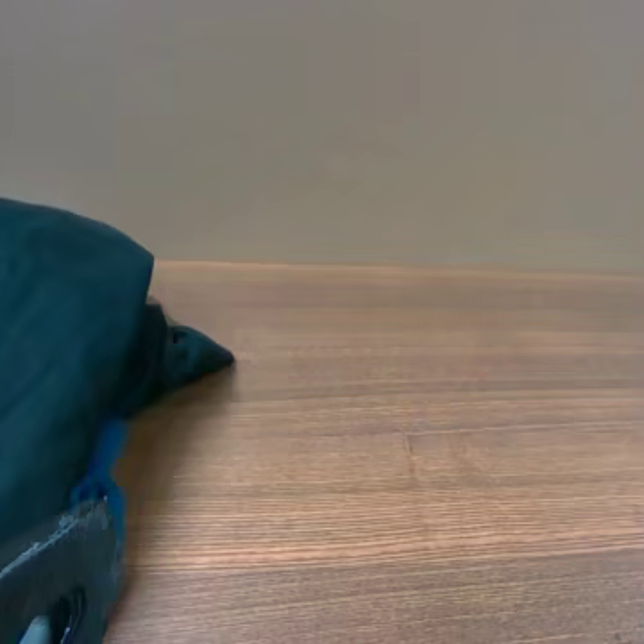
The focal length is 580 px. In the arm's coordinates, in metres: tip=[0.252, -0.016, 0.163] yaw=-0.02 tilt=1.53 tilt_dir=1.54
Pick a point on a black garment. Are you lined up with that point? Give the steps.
Black garment: at (2, 346)
Going straight down, the gripper lands: below the image
Gap right in the image: about -0.187 m
Gap up in the image: about 0.174 m
Image right, in the arm's axes = (cos(yaw), sin(yaw)) = (cos(-0.02), sin(-0.02)) = (1.000, -0.020)
Image up, in the arm's axes = (-sin(yaw), cos(yaw)) = (0.020, 1.000)
Move = gap right * image right + gap up * image up = -0.187 * (1.000, -0.020) + 0.174 * (0.020, 1.000) = (-0.184, 0.178) m
New position = tip + move = (0.252, -0.016) + (-0.184, 0.178) = (0.068, 0.162) m
Length of the move = sqrt((-0.184)^2 + 0.178^2) = 0.256 m
Lined up (within 0.02 m)? 0.256 >= 0.02, so no
